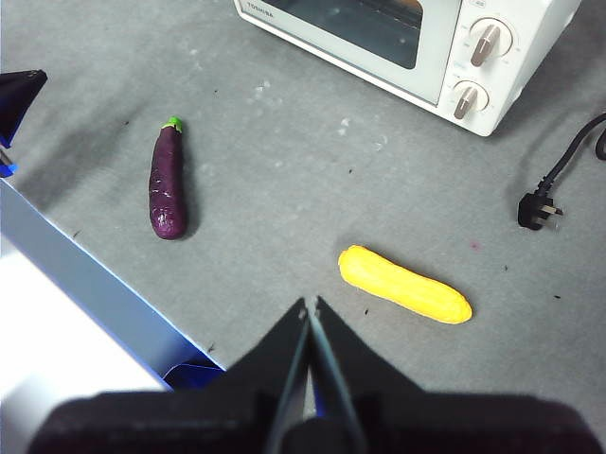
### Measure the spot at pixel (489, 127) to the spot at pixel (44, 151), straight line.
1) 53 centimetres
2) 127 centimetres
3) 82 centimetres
1) 53 centimetres

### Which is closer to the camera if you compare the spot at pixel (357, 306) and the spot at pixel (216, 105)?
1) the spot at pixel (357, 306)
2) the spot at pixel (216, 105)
1) the spot at pixel (357, 306)

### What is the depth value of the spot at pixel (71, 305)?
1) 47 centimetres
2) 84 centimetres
1) 47 centimetres

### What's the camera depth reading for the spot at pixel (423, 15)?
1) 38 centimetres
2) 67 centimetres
1) 38 centimetres

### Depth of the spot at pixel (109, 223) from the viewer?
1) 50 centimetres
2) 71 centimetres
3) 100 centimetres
1) 50 centimetres

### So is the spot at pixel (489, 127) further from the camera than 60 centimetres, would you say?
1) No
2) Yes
1) No

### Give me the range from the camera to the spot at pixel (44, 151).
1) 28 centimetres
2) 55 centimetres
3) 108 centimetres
2) 55 centimetres

